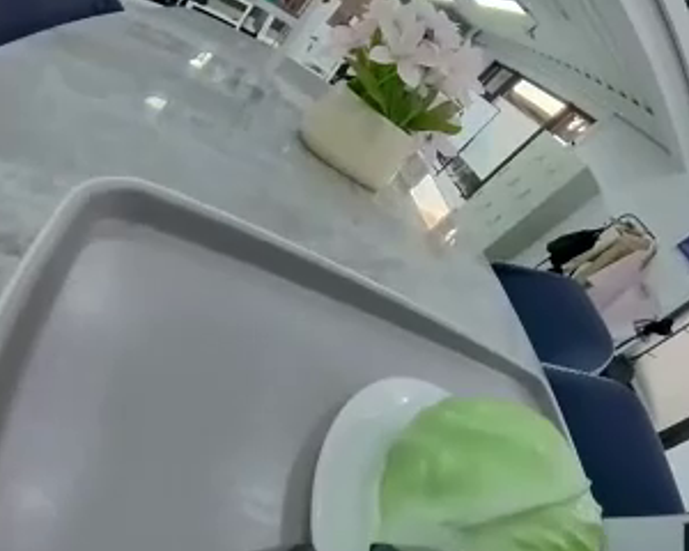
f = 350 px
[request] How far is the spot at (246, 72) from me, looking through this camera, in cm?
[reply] Depth: 52.4 cm.
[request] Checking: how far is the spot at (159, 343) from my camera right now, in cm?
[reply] It's 13.2 cm away.
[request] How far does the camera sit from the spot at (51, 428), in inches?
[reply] That's 3.3 in.
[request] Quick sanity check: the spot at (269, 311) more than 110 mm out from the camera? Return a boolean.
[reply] true
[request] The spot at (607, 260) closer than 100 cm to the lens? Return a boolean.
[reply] false
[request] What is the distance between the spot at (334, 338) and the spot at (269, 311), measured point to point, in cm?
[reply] Best guess: 4.0 cm.
